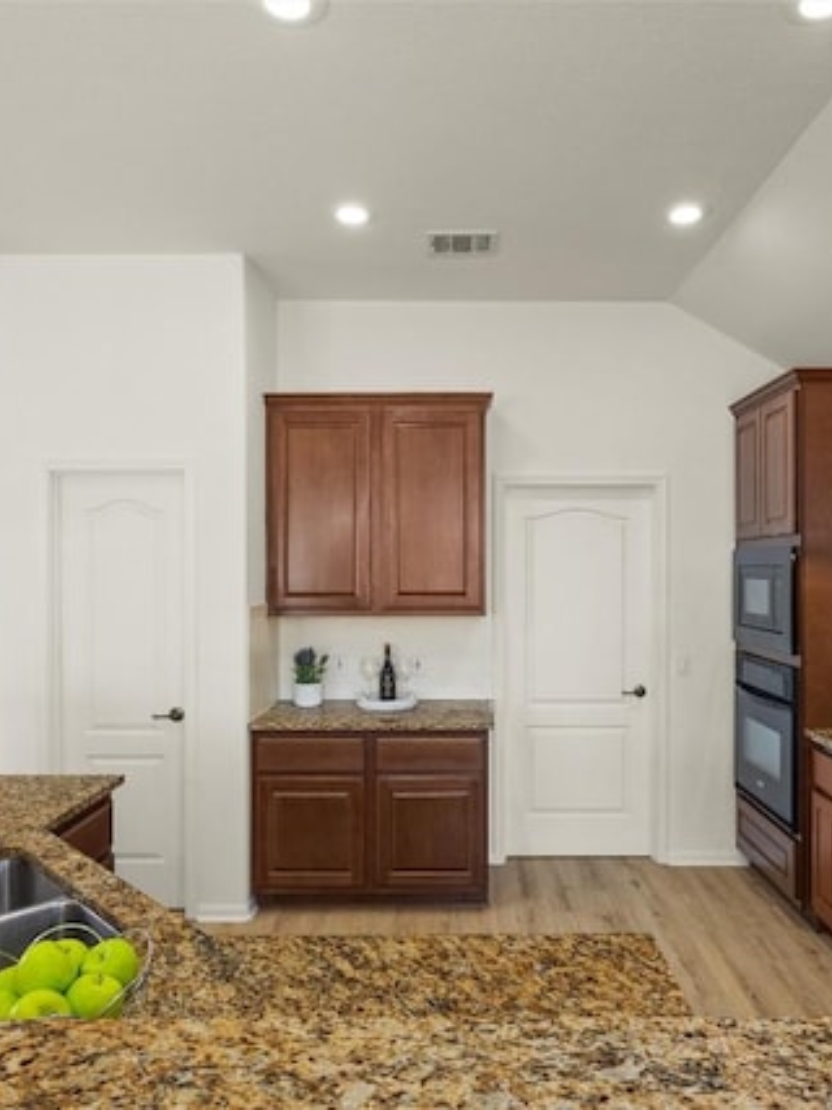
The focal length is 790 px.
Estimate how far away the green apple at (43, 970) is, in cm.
118.1
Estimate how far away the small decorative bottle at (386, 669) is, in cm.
409.4
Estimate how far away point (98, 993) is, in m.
1.159
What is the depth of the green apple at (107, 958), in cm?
123.7
